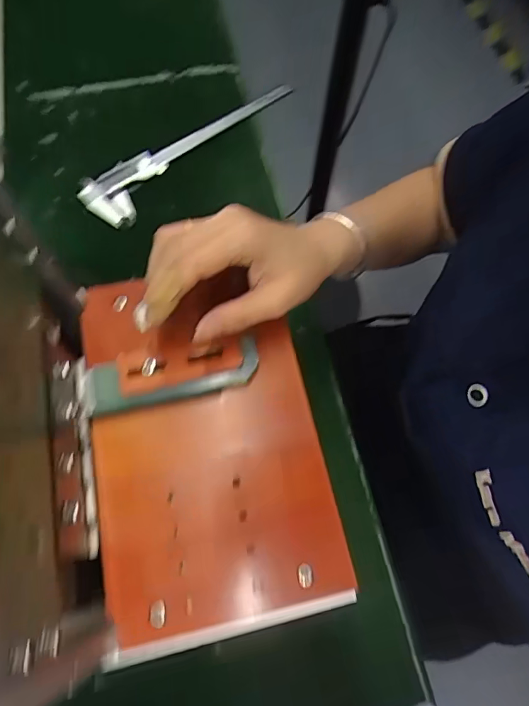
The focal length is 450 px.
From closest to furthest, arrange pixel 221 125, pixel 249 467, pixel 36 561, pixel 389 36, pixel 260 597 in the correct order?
pixel 36 561, pixel 260 597, pixel 249 467, pixel 221 125, pixel 389 36

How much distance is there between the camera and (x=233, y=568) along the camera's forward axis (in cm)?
26.3

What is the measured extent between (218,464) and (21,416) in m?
0.123

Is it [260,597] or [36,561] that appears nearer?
[36,561]

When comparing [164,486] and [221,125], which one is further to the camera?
[221,125]

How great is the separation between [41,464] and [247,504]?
0.123m

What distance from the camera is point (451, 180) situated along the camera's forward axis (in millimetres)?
383

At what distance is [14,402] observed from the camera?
20.5cm

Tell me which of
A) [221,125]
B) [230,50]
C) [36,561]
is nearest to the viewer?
[36,561]

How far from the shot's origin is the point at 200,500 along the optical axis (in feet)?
0.914

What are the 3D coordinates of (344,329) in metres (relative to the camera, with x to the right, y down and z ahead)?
(0.111, -0.032, 0.631)

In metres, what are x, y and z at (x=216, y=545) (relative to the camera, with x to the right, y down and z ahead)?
(-0.028, 0.114, 0.268)

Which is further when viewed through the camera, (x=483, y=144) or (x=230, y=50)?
(x=230, y=50)

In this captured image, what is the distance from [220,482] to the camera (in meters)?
0.284

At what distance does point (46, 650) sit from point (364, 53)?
2.330 feet

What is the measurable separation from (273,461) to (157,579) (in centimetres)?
9.5

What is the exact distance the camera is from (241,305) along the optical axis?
27.6 centimetres

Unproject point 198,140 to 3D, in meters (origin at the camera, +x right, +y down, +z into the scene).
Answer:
(-0.076, -0.243, 0.520)

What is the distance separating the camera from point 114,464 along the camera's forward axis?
0.919ft

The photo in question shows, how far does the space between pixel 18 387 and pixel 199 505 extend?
0.126 metres

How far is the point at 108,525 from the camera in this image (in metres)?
0.265

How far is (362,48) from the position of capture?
60.5cm

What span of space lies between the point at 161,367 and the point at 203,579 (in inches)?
5.06
